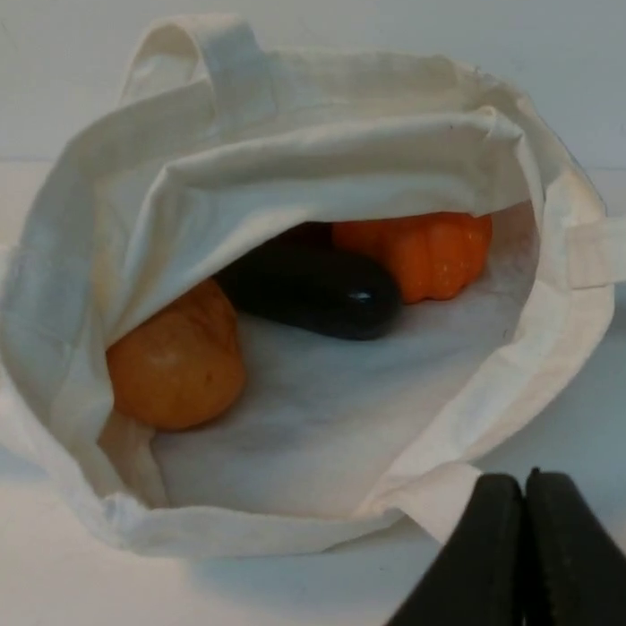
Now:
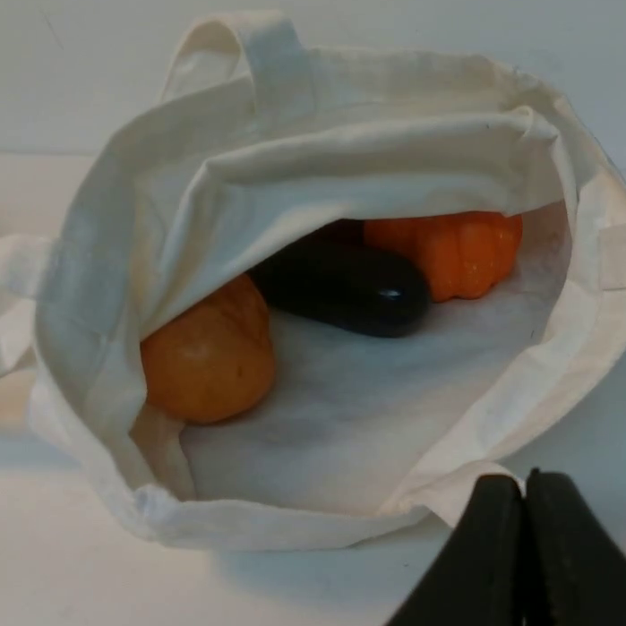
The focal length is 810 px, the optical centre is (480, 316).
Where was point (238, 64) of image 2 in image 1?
[196, 67]
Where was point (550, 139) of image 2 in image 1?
[514, 138]
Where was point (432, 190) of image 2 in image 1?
[400, 191]
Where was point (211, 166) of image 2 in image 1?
[172, 170]
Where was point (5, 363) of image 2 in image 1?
out of view
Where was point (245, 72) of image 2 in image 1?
[203, 76]
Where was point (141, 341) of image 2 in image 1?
[107, 348]
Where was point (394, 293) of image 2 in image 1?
[364, 295]
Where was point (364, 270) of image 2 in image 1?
[333, 273]
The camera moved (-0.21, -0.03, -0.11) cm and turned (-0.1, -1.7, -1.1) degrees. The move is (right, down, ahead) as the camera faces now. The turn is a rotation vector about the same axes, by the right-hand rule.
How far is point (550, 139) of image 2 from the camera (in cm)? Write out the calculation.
In image 1: (514, 138)
Lens distortion: small
Corrected for the turn = (514, 138) rotated by (0.1, 1.7, 1.1) degrees = (542, 137)
Shift in x = 542 - 550 = -8 px, too small to triangulate
Estimated depth ≈ 32.7 cm
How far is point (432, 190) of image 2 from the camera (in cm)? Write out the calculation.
In image 1: (400, 191)
Lens distortion: small
Corrected for the turn = (400, 191) rotated by (0.1, 1.7, 1.1) degrees = (427, 189)
Shift in x = 427 - 432 = -5 px, too small to triangulate
Estimated depth ≈ 37.0 cm
